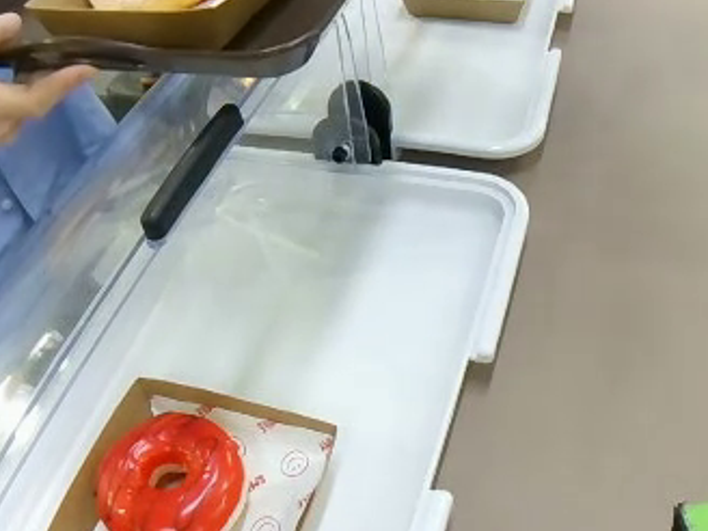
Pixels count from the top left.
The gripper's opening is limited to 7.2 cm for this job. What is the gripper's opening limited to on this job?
The gripper's opening is limited to 7.2 cm.
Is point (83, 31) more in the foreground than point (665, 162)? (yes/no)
yes
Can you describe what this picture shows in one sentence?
A red-glazed donut sits in a cardboard tray on a white surface behind a clear cover, while a hand holds a dark tray with another cardboard container at the top left.
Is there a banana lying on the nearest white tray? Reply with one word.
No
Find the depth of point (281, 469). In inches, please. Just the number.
18.3
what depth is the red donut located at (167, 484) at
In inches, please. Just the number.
17.5
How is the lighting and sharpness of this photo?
The scene is brightly and evenly lit, though the image looks slightly soft.
